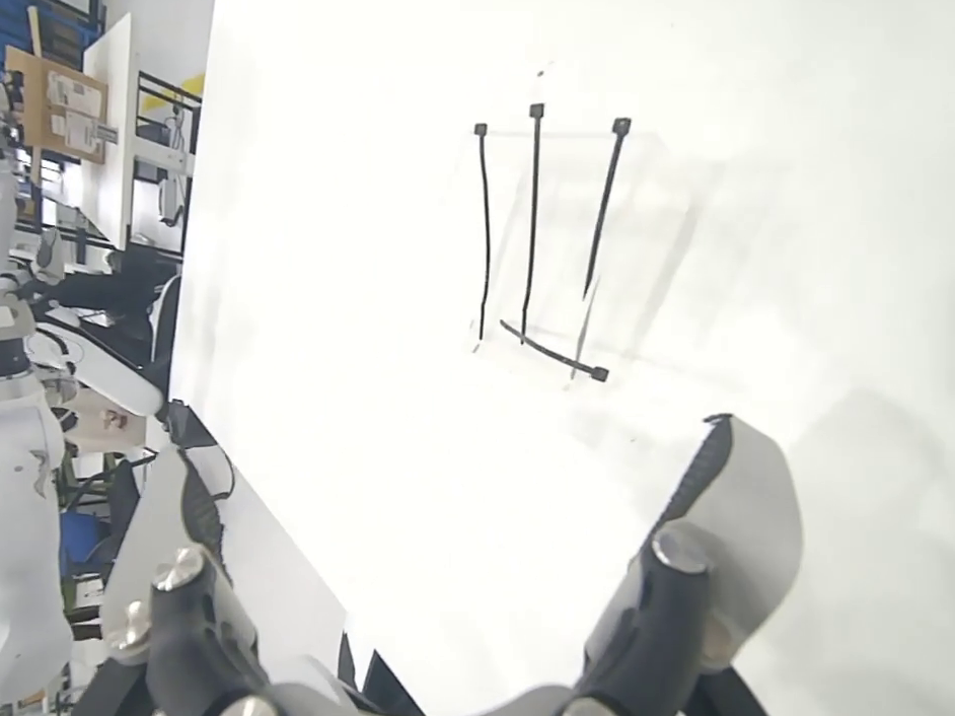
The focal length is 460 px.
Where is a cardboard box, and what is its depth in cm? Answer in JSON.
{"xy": [65, 104], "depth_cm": 132.9}
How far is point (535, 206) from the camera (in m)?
0.21
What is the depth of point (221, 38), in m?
0.53
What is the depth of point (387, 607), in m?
0.31
